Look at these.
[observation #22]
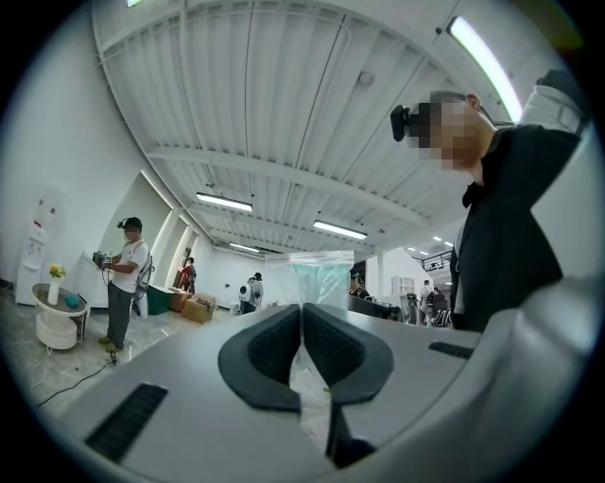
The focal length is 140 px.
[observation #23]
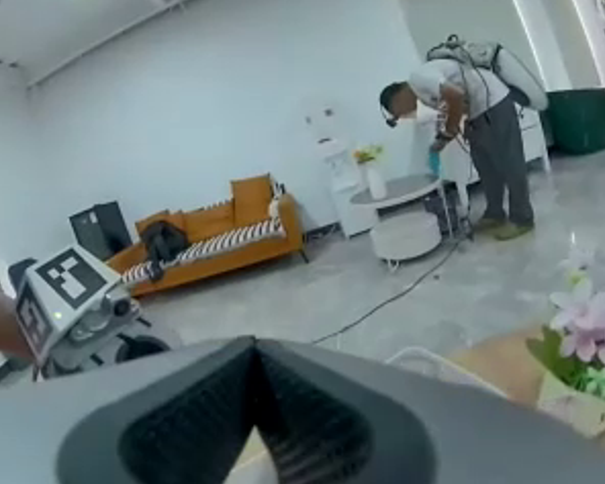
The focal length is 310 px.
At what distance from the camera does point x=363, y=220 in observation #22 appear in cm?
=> The camera is 302 centimeters from point x=363, y=220 in observation #22.
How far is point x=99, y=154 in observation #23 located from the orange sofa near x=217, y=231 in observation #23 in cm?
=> Close to 164 centimeters.
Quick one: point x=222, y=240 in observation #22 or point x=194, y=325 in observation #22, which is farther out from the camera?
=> Point x=222, y=240 in observation #22 lies farther out.
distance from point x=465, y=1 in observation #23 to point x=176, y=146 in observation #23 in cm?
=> 345 centimeters or so.
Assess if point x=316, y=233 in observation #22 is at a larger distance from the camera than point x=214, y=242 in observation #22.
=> No
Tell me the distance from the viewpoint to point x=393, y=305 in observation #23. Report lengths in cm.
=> The depth is 165 centimeters.
